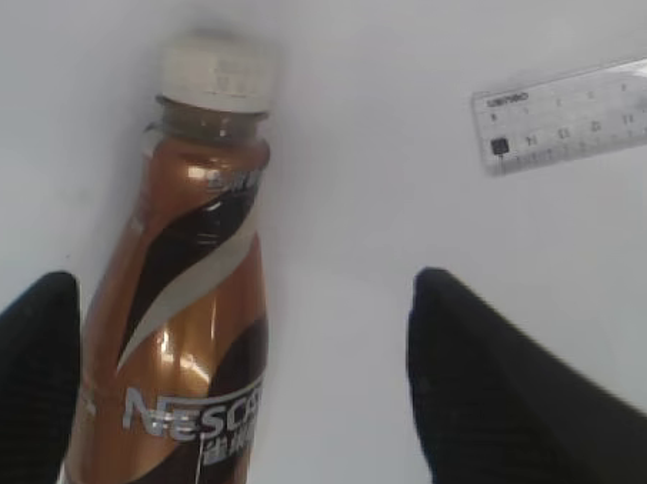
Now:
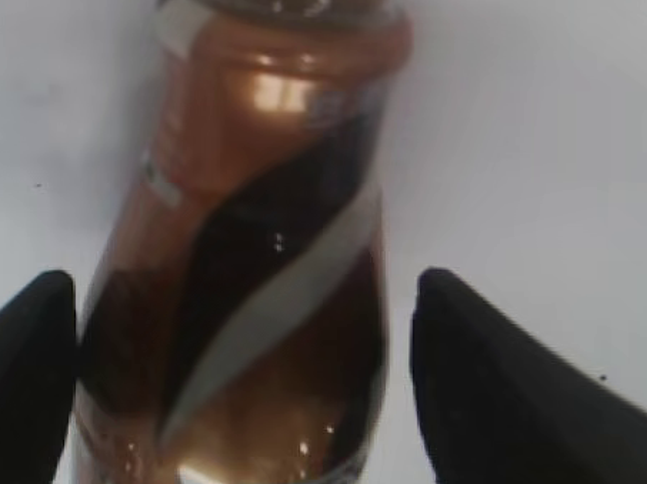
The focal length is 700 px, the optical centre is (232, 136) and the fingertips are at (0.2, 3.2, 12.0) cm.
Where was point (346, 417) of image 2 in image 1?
[237, 358]
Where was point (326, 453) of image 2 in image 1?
[226, 379]
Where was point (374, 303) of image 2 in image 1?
[254, 294]
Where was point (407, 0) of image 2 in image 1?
[267, 135]
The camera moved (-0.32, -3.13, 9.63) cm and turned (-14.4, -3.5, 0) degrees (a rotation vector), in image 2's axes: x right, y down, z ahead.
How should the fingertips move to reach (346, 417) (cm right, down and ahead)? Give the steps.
Same point in image 1: (237, 358)
Lens distortion: small
With the camera's turn undone = (237, 358) rotated by (14.4, 3.5, 0) degrees = (279, 175)
Parallax in y = 175 − 417 = -242 px
Pixels from centre = 175 − 136 = 39 px
Depth = (focal length × move down − pixels from centre × move ahead) ÷ parallax = (700 × (-3.13) − 39 × 9.63) ÷ (-242) = (-2191 − 375.57) ÷ (-242) = -2566.57 ÷ (-242) = 10.6 cm
Right of the camera = (x − centre x) × depth ÷ focal length = (346 − 232) × 10.6 ÷ 700 = 1.7 cm
Down from the camera = (y − centre y) × depth ÷ focal length = (417 − 136) × 10.6 ÷ 700 = 4.3 cm
From the fingertips = (right, down, depth) − fingertips = (1.7, 4.3, 10.6) − (0.2, 3.2, 12.0) = (1.5, 1.1, -1.4) cm
Between the fingers? yes
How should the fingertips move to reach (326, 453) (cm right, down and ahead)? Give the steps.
Same point in image 1: (226, 379)
Lens distortion: small
With the camera's turn undone = (226, 379) rotated by (14.4, 3.5, 0) degrees = (268, 194)
Parallax in y = 194 − 453 = -259 px
Pixels from centre = 194 − 136 = 58 px
Depth = (focal length × move down − pixels from centre × move ahead) ÷ parallax = (700 × (-3.13) − 58 × 9.63) ÷ (-259) = (-2191 − 558.54) ÷ (-259) = -2749.54 ÷ (-259) = 10.6 cm
Right of the camera = (x − centre x) × depth ÷ focal length = (326 − 232) × 10.6 ÷ 700 = 1.4 cm
Down from the camera = (y − centre y) × depth ÷ focal length = (453 − 136) × 10.6 ÷ 700 = 4.8 cm
From the fingertips = (right, down, depth) − fingertips = (1.4, 4.8, 10.6) − (0.2, 3.2, 12.0) = (1.2, 1.6, -1.4) cm
Between the fingers? yes
